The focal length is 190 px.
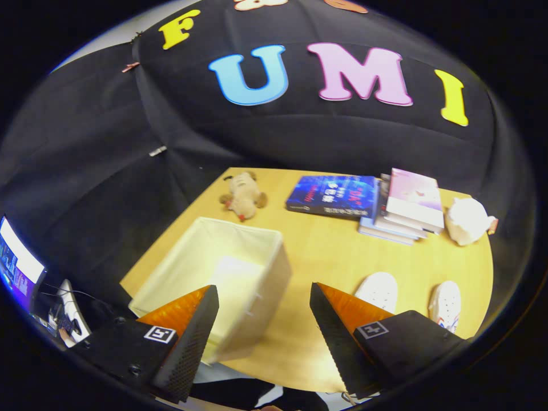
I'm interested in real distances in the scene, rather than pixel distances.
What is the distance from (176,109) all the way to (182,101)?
7.8 cm

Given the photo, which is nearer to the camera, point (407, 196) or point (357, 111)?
point (407, 196)

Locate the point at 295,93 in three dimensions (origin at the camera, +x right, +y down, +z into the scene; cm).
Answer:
(8.9, -50.0, 60.2)

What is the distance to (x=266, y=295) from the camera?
270 millimetres

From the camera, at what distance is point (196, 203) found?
0.782m

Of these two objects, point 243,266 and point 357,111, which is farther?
point 357,111

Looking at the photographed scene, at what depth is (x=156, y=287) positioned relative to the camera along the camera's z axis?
28.3 cm

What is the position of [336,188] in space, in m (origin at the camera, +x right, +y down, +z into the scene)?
(0.194, -0.061, 0.557)

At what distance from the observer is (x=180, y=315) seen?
82mm

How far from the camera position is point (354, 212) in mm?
474

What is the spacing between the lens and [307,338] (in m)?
0.268

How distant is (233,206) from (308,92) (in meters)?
0.566

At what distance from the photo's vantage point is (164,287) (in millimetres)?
302

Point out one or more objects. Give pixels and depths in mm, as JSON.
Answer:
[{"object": "round wooden table", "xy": [328, 257], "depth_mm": 435}]

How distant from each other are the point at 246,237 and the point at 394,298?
34.7 centimetres

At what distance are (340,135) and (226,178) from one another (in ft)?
1.893

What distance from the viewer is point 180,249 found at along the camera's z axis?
0.346 meters

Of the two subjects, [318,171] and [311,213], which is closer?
[311,213]
